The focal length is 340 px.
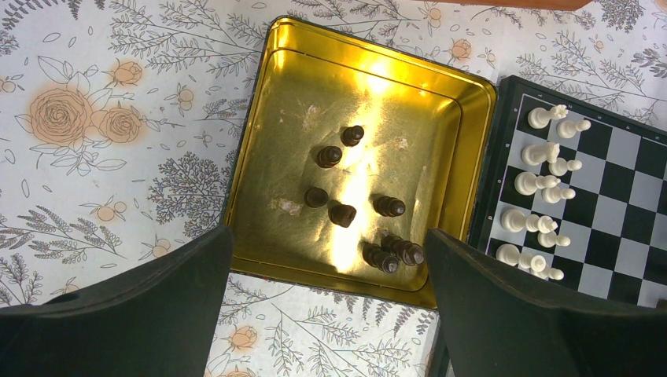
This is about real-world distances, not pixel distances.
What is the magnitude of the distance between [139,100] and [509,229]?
30.9 centimetres

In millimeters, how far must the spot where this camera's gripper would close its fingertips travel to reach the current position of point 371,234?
131

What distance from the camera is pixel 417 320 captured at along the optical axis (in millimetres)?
286

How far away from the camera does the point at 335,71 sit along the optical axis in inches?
10.59

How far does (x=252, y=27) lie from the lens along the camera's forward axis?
0.873 ft

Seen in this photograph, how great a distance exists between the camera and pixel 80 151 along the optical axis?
0.244m

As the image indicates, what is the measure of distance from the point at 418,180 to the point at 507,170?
0.248 feet

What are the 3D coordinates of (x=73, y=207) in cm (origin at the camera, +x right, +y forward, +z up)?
(-19.0, 24.3, -1.1)

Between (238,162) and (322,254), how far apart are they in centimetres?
10.0

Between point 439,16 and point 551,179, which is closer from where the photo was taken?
point 551,179

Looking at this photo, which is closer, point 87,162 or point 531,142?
point 87,162

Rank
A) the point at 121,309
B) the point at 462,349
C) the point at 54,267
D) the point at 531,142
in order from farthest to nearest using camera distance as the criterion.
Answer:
1. the point at 531,142
2. the point at 54,267
3. the point at 462,349
4. the point at 121,309

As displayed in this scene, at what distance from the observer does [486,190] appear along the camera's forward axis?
0.283 meters

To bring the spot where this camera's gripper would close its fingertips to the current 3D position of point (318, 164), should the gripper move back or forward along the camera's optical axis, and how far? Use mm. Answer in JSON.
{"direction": "forward", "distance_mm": 118}

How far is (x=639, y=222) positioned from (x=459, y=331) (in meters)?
0.309

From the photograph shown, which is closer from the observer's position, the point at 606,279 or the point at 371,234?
the point at 371,234

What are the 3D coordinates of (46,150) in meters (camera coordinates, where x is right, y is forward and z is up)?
(-0.208, 0.241, 0.030)

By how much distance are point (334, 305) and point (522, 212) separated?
17.6 centimetres

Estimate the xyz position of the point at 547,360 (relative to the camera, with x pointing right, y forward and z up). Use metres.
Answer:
(0.042, 0.066, -0.033)

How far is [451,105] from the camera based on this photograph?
0.282 m

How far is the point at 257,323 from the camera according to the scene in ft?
0.866

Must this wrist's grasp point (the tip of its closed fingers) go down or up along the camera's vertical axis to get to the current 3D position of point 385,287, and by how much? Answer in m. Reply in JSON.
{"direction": "down", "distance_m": 0.059}

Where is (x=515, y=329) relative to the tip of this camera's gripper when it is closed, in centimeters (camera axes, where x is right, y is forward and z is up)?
(4.3, -7.3, -1.3)

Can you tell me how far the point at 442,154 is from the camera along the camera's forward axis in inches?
11.31

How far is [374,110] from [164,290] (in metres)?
0.224

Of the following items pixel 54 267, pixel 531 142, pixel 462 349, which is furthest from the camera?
pixel 531 142

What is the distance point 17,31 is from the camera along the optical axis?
239 mm
